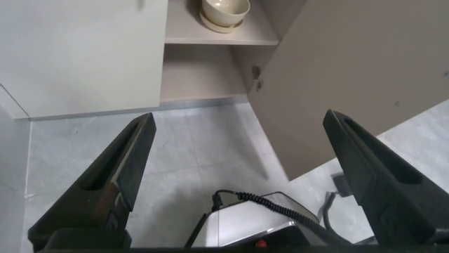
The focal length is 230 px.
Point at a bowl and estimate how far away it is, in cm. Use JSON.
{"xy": [229, 16], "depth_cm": 64.7}
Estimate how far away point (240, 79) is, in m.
1.015
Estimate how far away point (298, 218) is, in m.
0.656
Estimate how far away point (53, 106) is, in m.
0.701
